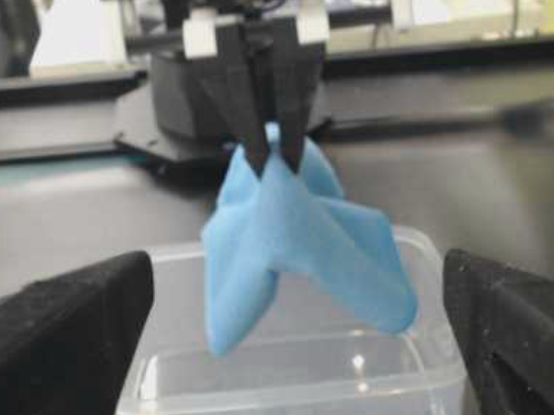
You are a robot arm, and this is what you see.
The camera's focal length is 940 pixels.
more remote of the spot at (47, 62) and the spot at (272, 197): the spot at (47, 62)
more remote of the spot at (22, 220) and the spot at (167, 381): the spot at (22, 220)
more remote of the spot at (329, 411) and the spot at (135, 155): the spot at (135, 155)
Euclidean the spot at (47, 62)–the spot at (167, 381): 25.2 in
depth of the spot at (188, 239): 26.9 in
distance between the spot at (329, 411) and the spot at (135, 155): 15.7 in
